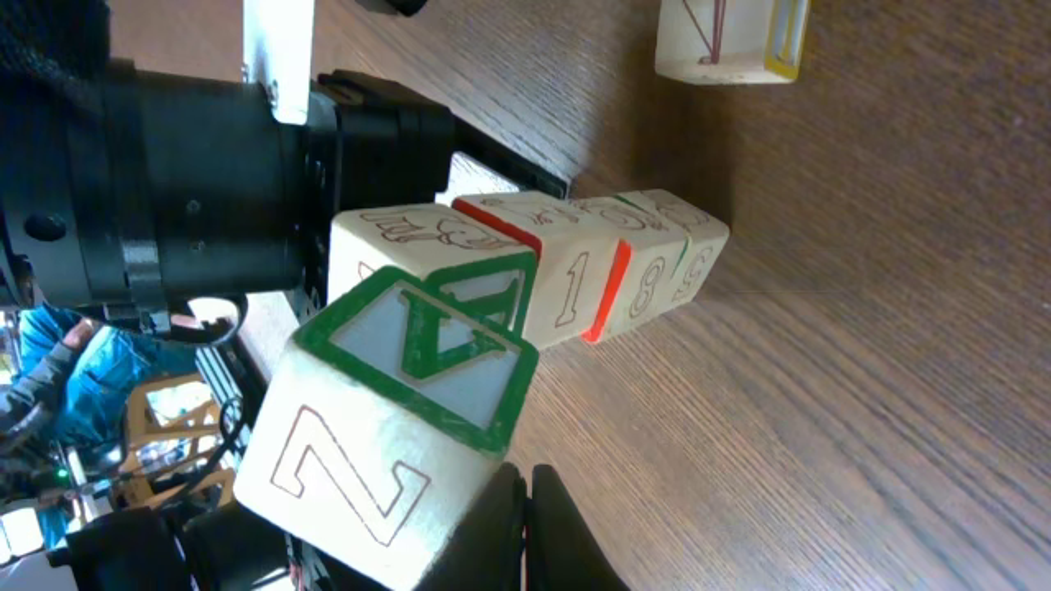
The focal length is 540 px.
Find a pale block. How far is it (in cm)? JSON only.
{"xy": [570, 238], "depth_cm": 11.7}
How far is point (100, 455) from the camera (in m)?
1.458
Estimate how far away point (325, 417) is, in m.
0.078
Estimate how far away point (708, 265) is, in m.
0.174
